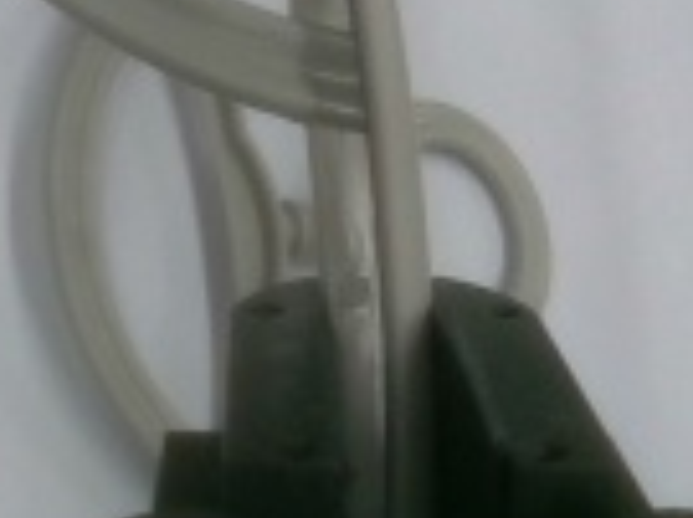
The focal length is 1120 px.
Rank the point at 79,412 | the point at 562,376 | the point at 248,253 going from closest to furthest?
the point at 562,376 < the point at 79,412 < the point at 248,253

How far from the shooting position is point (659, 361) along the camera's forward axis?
1.005 feet

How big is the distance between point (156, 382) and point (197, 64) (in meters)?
0.134

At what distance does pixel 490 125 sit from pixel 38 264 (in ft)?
0.419

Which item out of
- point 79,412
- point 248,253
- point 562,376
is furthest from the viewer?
point 248,253

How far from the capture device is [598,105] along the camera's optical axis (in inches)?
12.44

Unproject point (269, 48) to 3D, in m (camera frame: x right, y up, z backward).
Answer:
(-0.006, 0.017, -0.092)

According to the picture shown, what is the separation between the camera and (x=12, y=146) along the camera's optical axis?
21.3cm

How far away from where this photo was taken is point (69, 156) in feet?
0.702

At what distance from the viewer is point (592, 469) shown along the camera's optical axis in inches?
3.06

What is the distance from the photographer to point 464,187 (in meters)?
0.279

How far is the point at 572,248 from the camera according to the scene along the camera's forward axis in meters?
0.297

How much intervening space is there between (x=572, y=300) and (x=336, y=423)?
21.8 cm

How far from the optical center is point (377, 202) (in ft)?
0.310

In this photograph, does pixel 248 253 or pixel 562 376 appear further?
pixel 248 253

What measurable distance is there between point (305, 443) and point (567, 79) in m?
0.248

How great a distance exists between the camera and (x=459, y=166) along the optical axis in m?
0.279

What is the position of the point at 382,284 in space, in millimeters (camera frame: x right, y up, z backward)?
(3, -2, -95)

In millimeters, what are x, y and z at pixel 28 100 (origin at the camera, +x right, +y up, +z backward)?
(-63, 31, -218)

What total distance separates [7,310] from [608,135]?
17.9cm

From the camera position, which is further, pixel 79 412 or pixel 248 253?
pixel 248 253
